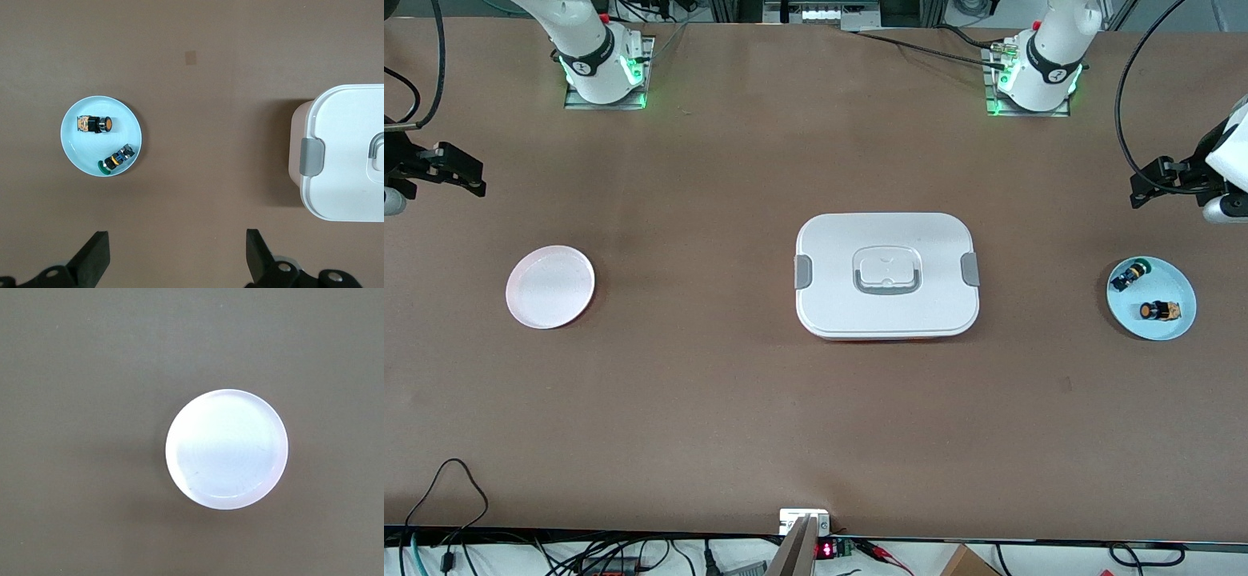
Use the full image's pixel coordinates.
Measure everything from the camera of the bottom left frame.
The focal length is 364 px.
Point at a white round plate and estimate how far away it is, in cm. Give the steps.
Pixel: (226, 449)
Edge pixels: (183, 492), (270, 406)
Size in the image = sqrt((270 - 183)**2 + (492 - 406)**2) = 122 px
Real size ~ 18.5 cm
Depth = focal length * real size / size in the image = 364 * 18.5 / 122 = 55.2 cm
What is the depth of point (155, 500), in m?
0.581
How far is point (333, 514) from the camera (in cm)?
58.5
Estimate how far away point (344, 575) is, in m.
0.609
